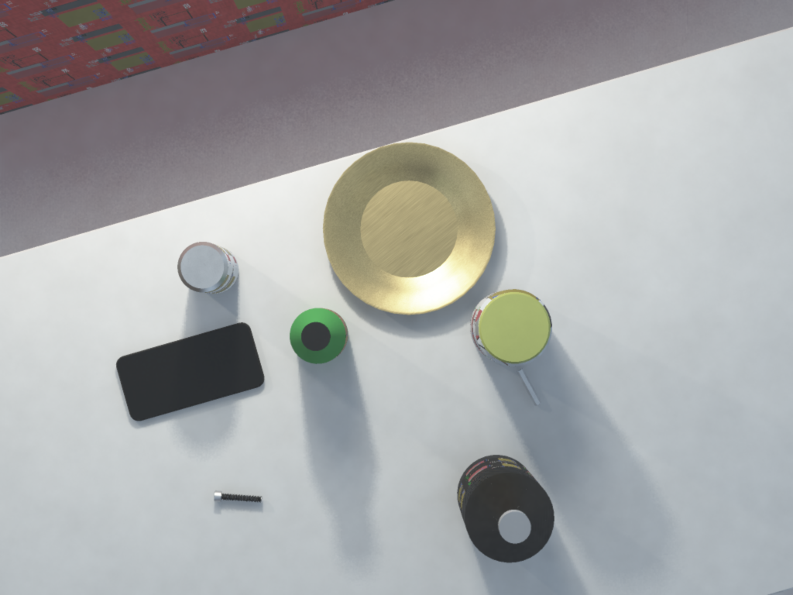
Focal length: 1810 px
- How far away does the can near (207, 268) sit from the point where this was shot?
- ~1.88 m.
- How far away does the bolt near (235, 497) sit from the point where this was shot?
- ~2.00 m.
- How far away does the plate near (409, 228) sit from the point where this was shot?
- ~2.01 m.
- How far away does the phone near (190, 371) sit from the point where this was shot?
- ~2.00 m.
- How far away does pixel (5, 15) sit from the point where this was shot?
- ~2.15 m.
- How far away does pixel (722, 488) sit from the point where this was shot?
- ~2.01 m.
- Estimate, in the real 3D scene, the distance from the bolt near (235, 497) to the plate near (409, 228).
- ~0.36 m.
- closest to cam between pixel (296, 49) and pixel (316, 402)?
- Pixel (316, 402).
